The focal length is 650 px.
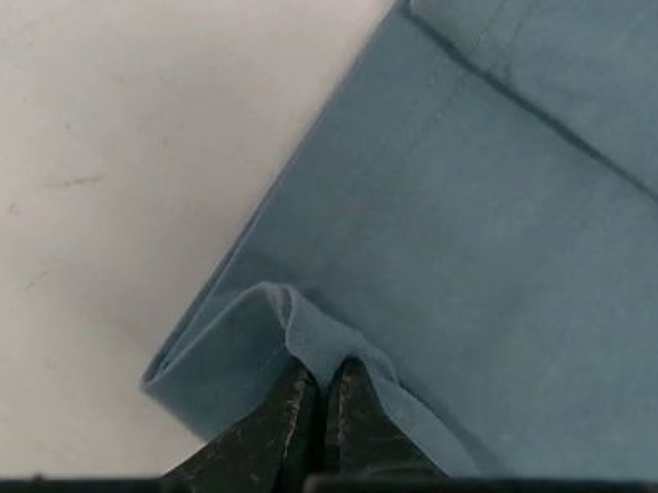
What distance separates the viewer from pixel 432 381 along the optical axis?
0.558ft

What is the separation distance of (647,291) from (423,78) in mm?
79

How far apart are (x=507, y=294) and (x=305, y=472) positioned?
85 mm

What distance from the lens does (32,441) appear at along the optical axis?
179 millimetres

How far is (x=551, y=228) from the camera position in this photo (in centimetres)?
16.3

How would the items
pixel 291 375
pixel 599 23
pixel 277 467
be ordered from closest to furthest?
1. pixel 277 467
2. pixel 291 375
3. pixel 599 23

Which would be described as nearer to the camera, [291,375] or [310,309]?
[291,375]

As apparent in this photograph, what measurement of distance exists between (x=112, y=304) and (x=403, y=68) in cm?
9.5

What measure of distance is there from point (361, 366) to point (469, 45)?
0.081 meters

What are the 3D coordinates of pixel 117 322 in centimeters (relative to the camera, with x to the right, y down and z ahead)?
(-5.6, 2.0, 17.2)

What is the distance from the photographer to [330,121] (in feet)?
0.531

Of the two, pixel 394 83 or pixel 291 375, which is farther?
pixel 394 83

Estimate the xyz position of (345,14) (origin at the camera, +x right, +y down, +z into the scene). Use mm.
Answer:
(4, -55, 158)

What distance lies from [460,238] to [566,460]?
0.227 ft

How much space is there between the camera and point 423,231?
16.5cm

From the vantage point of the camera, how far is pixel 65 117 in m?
0.165

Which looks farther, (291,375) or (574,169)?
(574,169)

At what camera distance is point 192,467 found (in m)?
0.085

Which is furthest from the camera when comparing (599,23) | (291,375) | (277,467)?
(599,23)

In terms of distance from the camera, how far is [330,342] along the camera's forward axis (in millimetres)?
155

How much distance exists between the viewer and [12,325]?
0.571ft

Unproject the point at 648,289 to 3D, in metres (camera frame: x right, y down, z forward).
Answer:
(0.083, 0.011, 0.164)
